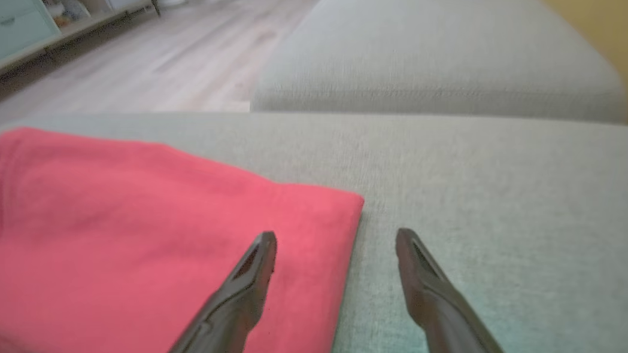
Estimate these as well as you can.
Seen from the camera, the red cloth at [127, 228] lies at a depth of 143 millimeters.
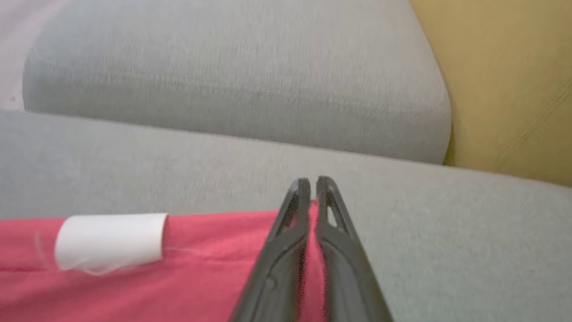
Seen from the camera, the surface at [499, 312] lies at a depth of 176 millimeters.
